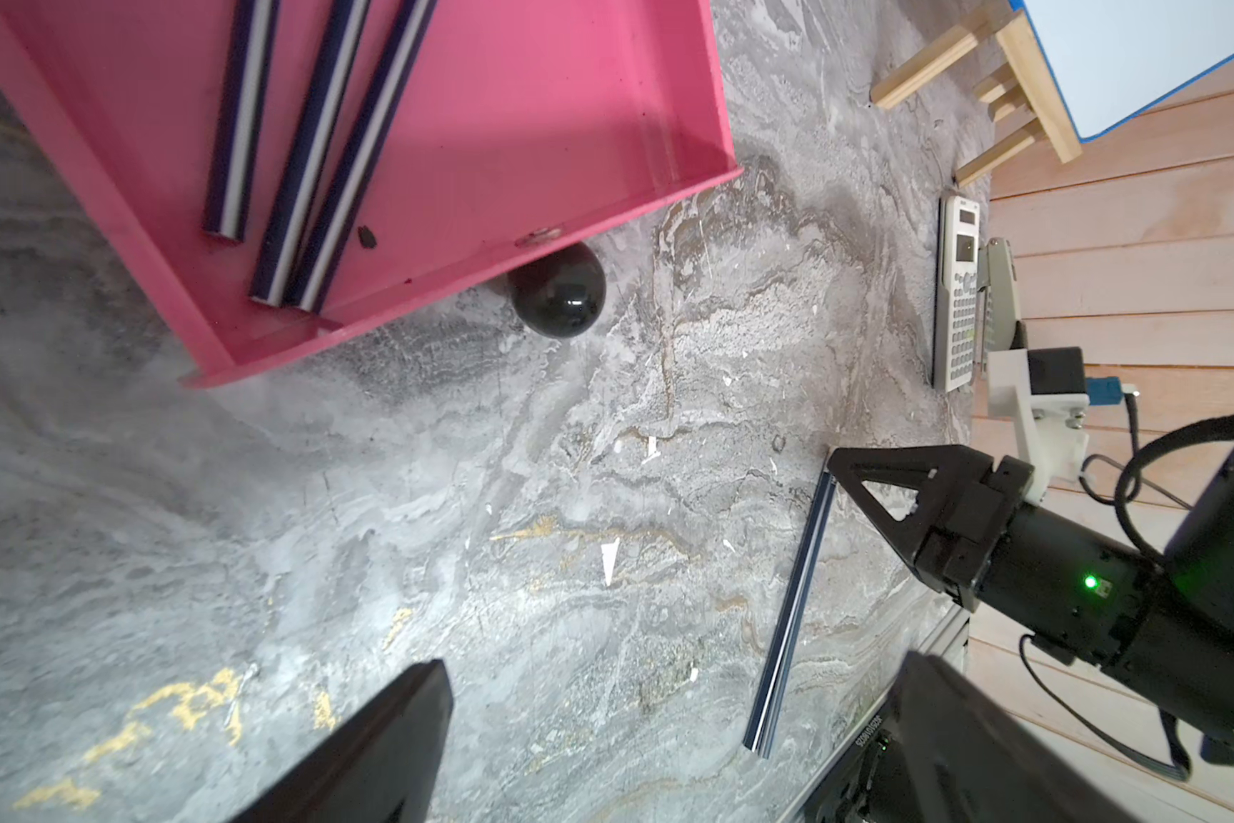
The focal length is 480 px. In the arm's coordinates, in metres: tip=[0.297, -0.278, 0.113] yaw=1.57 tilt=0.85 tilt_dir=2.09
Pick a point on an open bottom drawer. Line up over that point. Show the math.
Open bottom drawer: pixel (563, 78)
Where the gripper would land: (470, 542)
Error right in the picture: about 0.030 m
Error up in the picture: about 0.146 m
Picture right, in the arm's axes = (cos(yaw), sin(yaw)) = (cos(1.57), sin(1.57)) = (0.001, 1.000)
Picture up, in the arm's axes = (-sin(yaw), cos(yaw)) = (-1.000, 0.001)
Move = error right * picture right + error up * picture up = 0.030 * (0.001, 1.000) + 0.146 * (-1.000, 0.001) = (-0.146, 0.030) m
Goal = tip + move = (0.297, -0.278) + (-0.146, 0.030) = (0.151, -0.248) m
Length of the move = sqrt((-0.146)^2 + 0.030^2) = 0.149 m
Lined up already (within 0.02 m)? 0.149 >= 0.02, so no
